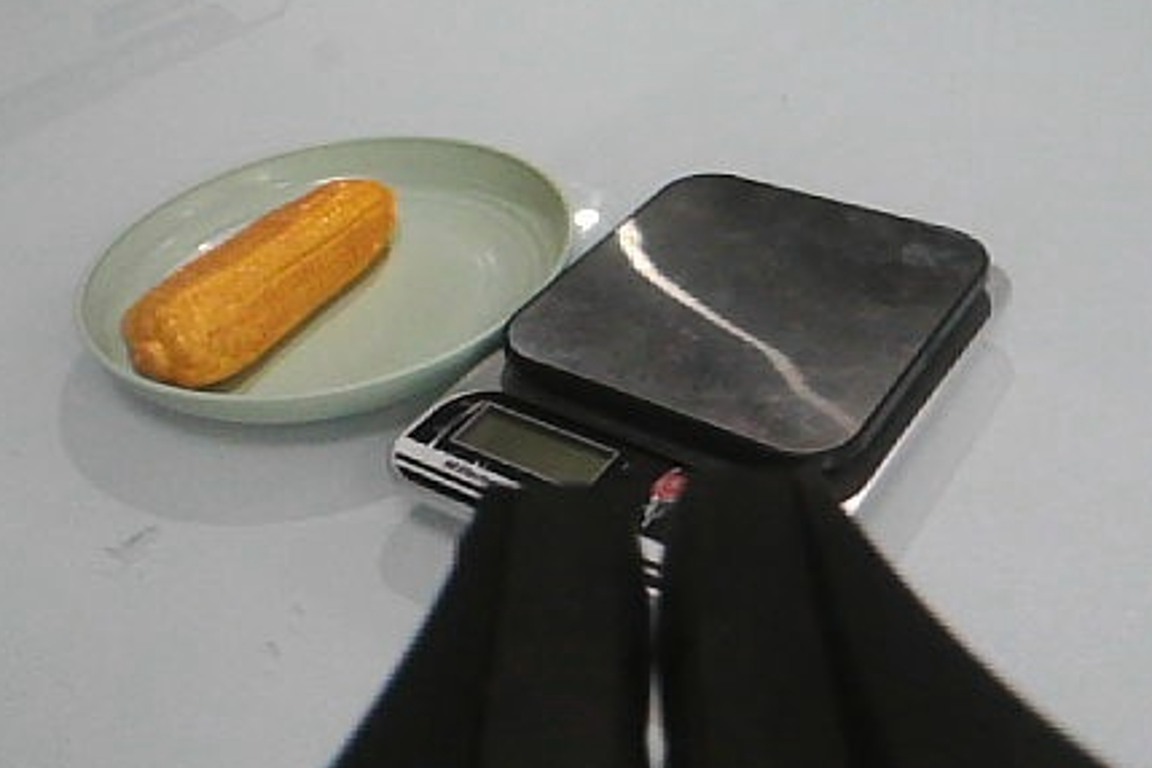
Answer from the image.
Suppose another picture is butted against this photo's right edge. Is the corn nearer that shared border than the opposite edge?
no
Moving sideways at a steady speed, the corn would exit the picture quickest by heading which way, right or left?
left
